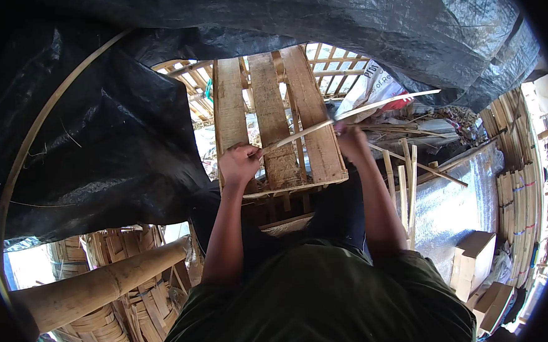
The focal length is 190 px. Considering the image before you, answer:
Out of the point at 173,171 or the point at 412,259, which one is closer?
the point at 412,259

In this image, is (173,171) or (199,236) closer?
(199,236)

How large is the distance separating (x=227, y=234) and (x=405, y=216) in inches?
25.58

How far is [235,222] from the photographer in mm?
416

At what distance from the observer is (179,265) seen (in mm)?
672

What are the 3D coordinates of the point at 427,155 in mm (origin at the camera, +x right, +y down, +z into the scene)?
(1312, -128, 1236)

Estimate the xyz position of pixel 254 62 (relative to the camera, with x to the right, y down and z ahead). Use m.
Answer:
(-0.068, -0.375, 0.580)

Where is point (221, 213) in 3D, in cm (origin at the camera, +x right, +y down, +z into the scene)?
(-12.0, 9.8, 41.7)

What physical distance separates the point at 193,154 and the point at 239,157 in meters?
0.615

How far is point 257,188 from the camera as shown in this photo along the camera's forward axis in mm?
487

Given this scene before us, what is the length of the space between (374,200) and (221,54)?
25.07 inches

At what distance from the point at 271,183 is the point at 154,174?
418 millimetres

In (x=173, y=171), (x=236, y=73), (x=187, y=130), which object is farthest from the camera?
(x=187, y=130)

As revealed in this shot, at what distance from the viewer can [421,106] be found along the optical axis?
4.212ft

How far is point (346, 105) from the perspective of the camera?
3.343 ft

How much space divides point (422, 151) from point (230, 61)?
5.134 feet

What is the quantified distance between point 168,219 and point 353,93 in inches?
44.90

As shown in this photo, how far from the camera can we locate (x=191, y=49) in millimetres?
543

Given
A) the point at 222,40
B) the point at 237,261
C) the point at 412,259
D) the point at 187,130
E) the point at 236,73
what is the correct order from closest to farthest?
the point at 412,259 < the point at 237,261 < the point at 222,40 < the point at 236,73 < the point at 187,130

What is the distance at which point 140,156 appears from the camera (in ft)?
1.776

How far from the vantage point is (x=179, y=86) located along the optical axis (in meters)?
0.684

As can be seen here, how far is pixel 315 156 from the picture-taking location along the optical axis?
50.9 centimetres

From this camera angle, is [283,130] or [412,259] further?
[283,130]
